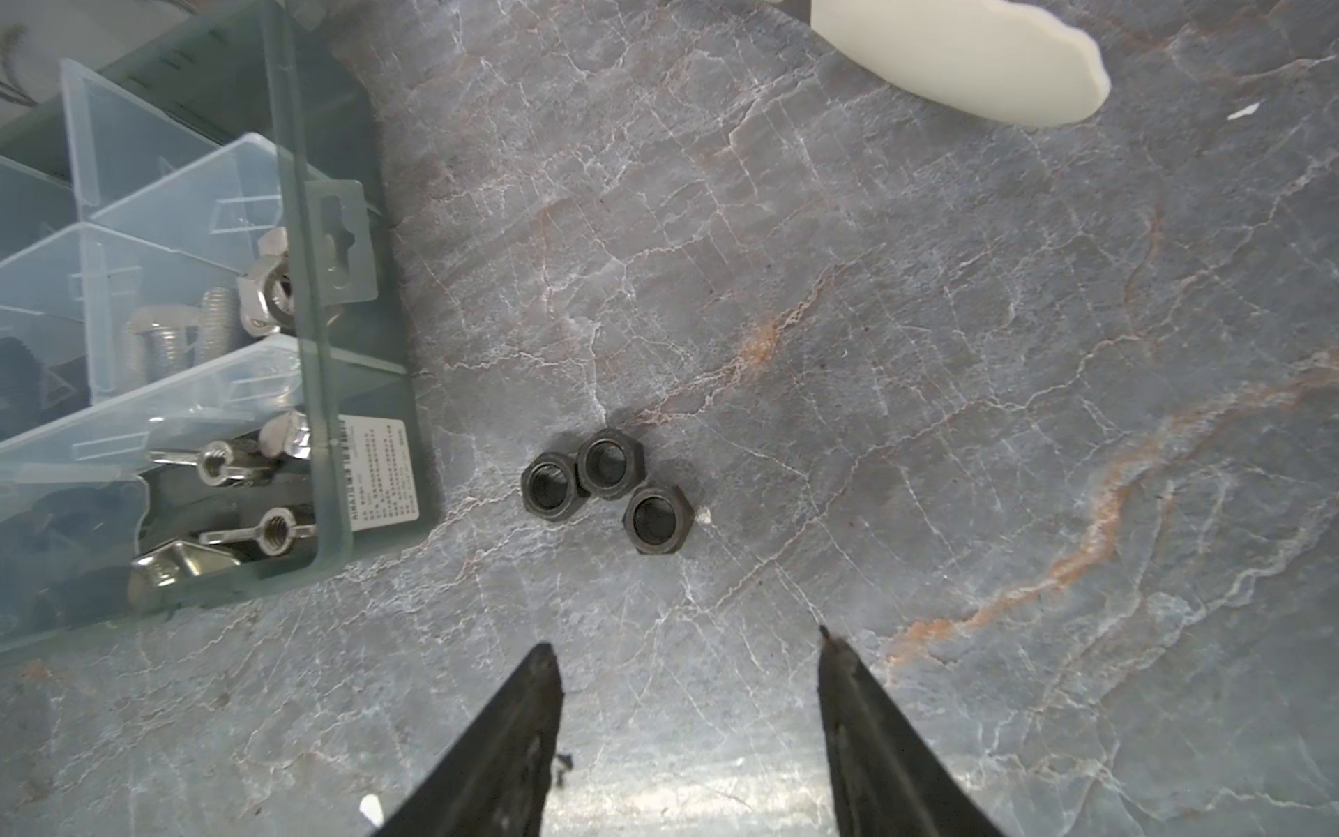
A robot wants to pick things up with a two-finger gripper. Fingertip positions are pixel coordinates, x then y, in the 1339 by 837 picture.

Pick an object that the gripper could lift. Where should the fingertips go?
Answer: [[596, 555], [636, 402]]

